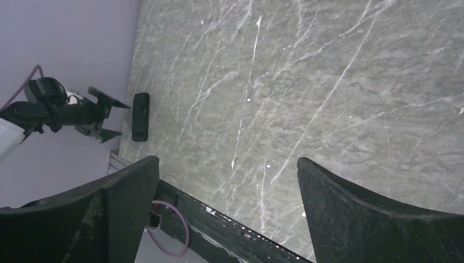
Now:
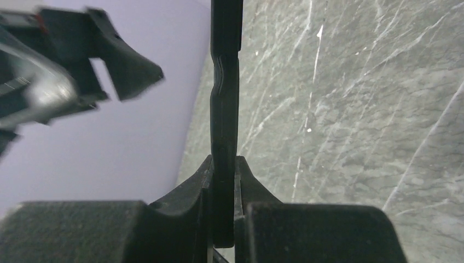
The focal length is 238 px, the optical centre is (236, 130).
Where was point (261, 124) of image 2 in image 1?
[209, 89]
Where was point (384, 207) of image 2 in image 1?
[292, 152]
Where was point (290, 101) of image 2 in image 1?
[234, 74]
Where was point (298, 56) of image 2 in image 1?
[241, 37]
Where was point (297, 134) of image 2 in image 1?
[240, 102]
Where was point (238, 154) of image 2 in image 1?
[188, 112]
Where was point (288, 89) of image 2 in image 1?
[232, 63]
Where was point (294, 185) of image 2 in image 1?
[237, 138]
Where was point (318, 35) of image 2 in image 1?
[257, 24]
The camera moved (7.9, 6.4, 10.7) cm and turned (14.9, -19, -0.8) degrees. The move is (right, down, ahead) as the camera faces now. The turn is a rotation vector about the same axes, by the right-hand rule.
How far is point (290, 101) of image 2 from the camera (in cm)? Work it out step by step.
Same point in image 1: (234, 74)
Lens distortion: small
Corrected for the turn = (234, 74) rotated by (-14.9, 19, 0.8) degrees = (315, 137)
Shift in y = 137 - 101 = 36 px
Pixels from centre = 137 - 130 = 7 px
Depth = (focal length * move down - pixels from centre * move ahead) / shift = (238 * 6.4 - 7 * 10.7) / 36 = (1523.2 - 74.9) / 36 = 1448.3 / 36 = 40.2 cm
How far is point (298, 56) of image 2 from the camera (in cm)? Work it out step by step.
Same point in image 1: (241, 37)
Lens distortion: small
Corrected for the turn = (241, 37) rotated by (-14.9, 19, 0.8) degrees = (322, 101)
Shift in y = 101 - 56 = 45 px
Pixels from centre = 101 - 130 = -29 px
Depth = (focal length * move down - pixels from centre * move ahead) / shift = (238 * 6.4 - (-29) * 10.7) / 45 = (1523.2 - (-310.3)) / 45 = 1833.5 / 45 = 40.7 cm
